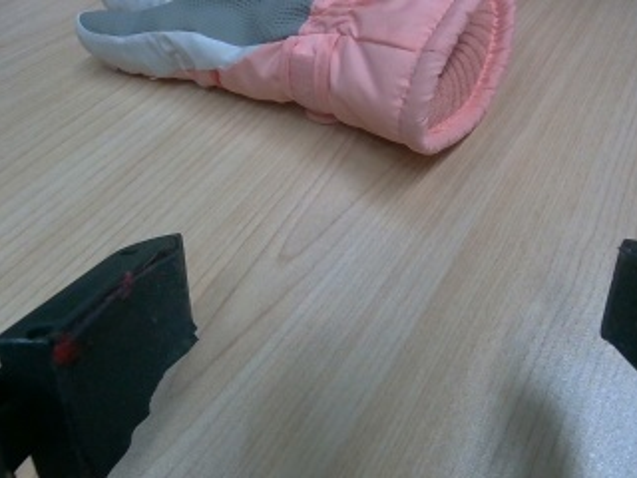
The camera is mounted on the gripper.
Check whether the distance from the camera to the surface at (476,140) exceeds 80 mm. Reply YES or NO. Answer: YES
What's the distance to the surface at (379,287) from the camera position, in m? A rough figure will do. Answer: Approx. 0.13 m
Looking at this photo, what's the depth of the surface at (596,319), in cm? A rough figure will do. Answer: Approx. 11 cm
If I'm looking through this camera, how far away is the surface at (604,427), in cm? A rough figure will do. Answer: Approx. 10 cm
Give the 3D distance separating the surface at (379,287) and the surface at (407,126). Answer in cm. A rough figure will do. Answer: Approx. 5 cm
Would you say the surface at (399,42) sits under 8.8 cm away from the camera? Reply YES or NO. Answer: NO
